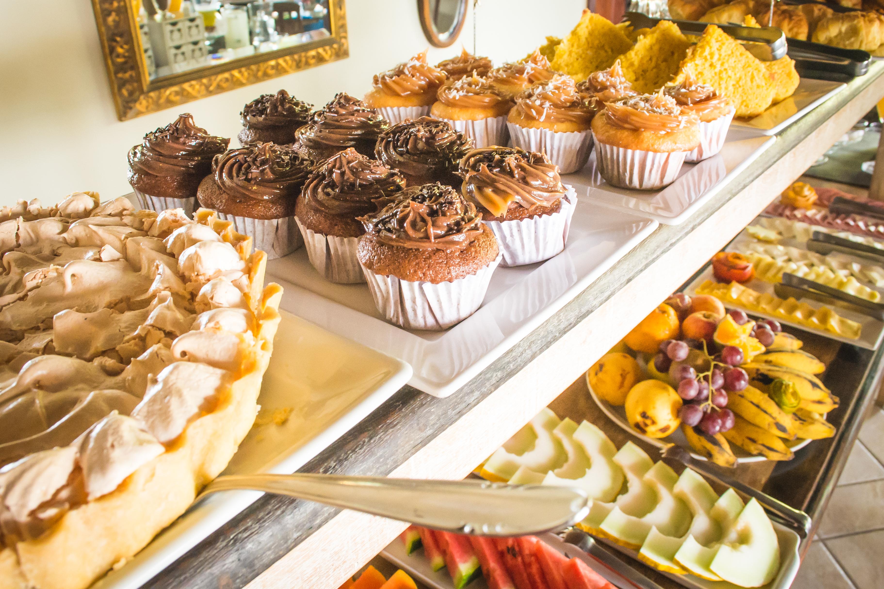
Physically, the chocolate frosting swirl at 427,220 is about six centimetres in length.
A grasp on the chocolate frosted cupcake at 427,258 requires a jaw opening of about seven centimetres.
